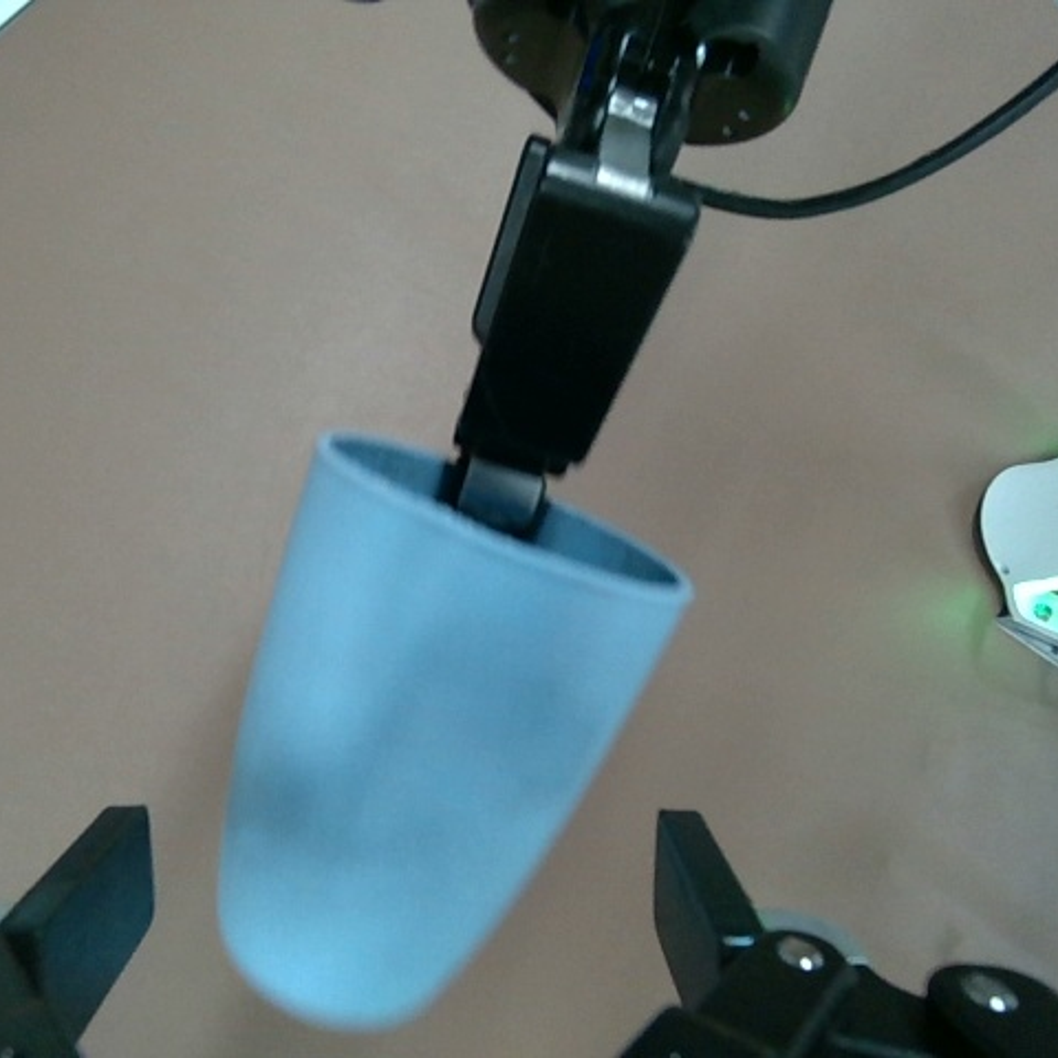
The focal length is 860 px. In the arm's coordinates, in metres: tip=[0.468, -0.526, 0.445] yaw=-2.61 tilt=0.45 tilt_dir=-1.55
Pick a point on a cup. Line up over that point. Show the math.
Cup: pixel (430, 774)
Where the gripper would land: (347, 841)
Offset right in the picture ≈ 0.022 m
Offset up in the picture ≈ 0.018 m
Picture right, in the arm's axes = (cos(yaw), sin(yaw)) = (cos(-2.61), sin(-2.61)) = (-0.862, -0.507)
Picture up, in the arm's axes = (-sin(yaw), cos(yaw)) = (0.507, -0.862)
Move = offset right * picture right + offset up * picture up = 0.022 * (-0.862, -0.507) + 0.018 * (0.507, -0.862) = (-0.010, -0.027) m
New position = tip + move = (0.468, -0.526) + (-0.010, -0.027) = (0.458, -0.553) m
Length of the move = sqrt((-0.010)^2 + (-0.027)^2) = 0.029 m
Lined up before moving (within 0.02 m)? 0.029 >= 0.02, so no
